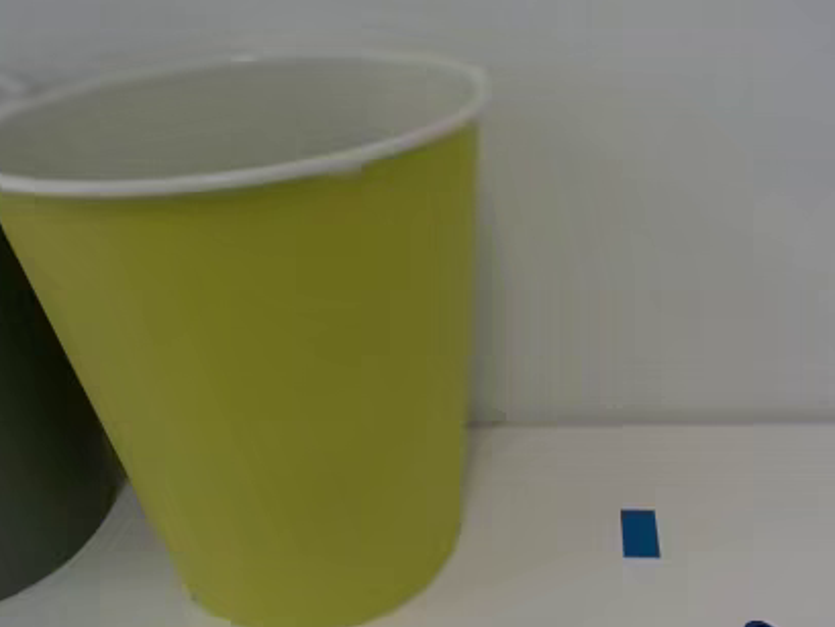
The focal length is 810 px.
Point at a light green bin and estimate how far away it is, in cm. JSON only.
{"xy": [274, 338], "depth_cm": 27.8}
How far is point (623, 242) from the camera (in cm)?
44.9
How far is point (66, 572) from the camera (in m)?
0.43
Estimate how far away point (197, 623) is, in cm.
39.5
